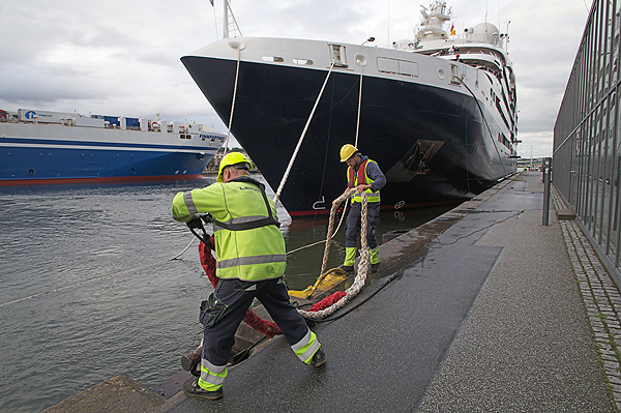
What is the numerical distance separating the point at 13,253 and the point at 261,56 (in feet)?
25.1

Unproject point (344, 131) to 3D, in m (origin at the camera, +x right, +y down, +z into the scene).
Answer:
(0.90, -1.99, 9.73)

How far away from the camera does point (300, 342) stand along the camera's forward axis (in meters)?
2.47

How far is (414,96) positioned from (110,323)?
8.92 meters

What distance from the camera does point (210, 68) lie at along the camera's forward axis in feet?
28.0

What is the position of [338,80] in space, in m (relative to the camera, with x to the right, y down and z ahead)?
(0.71, -3.15, 9.07)

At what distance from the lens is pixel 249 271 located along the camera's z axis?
2215mm

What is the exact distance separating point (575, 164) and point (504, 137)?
60.5ft

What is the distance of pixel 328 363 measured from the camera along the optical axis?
8.37ft

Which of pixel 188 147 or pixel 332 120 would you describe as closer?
pixel 332 120

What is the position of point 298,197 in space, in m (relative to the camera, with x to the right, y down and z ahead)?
(-0.34, -0.27, 10.50)

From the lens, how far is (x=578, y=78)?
7.57 metres

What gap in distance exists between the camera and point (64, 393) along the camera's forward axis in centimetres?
334

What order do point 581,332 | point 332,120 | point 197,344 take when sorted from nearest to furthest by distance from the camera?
point 581,332 < point 197,344 < point 332,120

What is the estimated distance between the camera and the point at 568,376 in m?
2.26

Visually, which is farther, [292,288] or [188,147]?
[188,147]

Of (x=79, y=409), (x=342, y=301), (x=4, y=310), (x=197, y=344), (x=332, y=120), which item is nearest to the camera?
(x=79, y=409)

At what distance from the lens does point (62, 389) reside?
3.41m

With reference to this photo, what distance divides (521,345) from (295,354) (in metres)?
1.65

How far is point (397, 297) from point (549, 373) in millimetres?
1549

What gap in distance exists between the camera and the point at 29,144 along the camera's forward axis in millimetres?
35562

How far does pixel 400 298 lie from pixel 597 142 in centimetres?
372

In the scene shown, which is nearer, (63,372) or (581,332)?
(581,332)
